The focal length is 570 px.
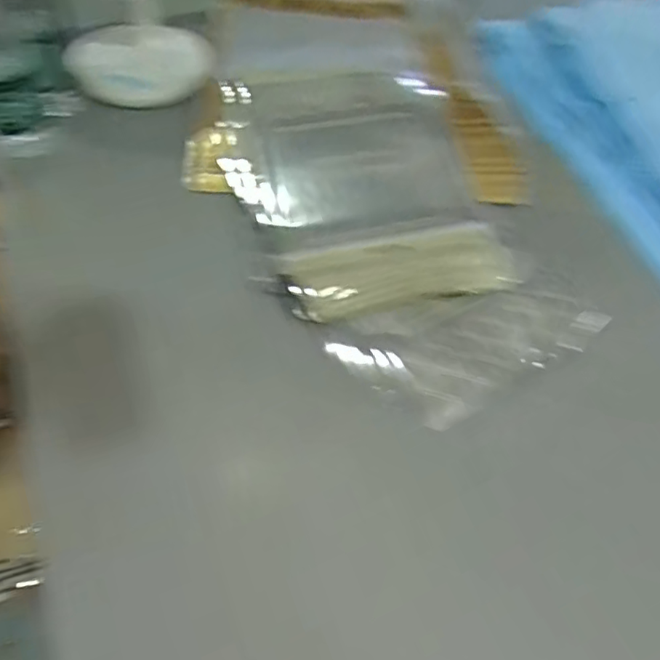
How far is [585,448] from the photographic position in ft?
1.317

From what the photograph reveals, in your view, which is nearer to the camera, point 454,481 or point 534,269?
point 454,481

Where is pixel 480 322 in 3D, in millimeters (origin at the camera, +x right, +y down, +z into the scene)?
(119, -6, 454)

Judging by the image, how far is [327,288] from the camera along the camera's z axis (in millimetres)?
447

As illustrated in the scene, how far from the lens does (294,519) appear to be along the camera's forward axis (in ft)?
1.312

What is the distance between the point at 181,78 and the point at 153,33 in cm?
7.4

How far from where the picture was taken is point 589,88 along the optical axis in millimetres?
605

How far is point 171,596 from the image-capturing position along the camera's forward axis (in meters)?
0.377

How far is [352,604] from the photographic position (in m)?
0.395

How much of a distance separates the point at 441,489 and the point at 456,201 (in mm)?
248

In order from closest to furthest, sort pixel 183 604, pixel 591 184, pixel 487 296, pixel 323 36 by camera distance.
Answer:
1. pixel 183 604
2. pixel 487 296
3. pixel 591 184
4. pixel 323 36

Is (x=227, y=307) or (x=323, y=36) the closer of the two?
(x=227, y=307)

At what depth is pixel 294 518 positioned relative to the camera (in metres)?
0.400

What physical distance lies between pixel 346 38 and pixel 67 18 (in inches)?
12.01

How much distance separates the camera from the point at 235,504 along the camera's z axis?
1.299 ft

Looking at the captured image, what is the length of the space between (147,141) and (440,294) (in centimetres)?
35.0

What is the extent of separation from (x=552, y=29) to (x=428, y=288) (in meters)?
0.438

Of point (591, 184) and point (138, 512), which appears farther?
point (591, 184)

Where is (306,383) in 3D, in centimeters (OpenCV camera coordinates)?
(-1.8, 4.0, 43.5)

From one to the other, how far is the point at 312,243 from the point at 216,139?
16.3 centimetres

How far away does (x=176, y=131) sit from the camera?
1.931 feet

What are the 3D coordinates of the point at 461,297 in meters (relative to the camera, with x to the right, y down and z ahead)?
(0.106, -0.026, 0.463)

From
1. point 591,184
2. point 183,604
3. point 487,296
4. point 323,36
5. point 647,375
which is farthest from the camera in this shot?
point 323,36
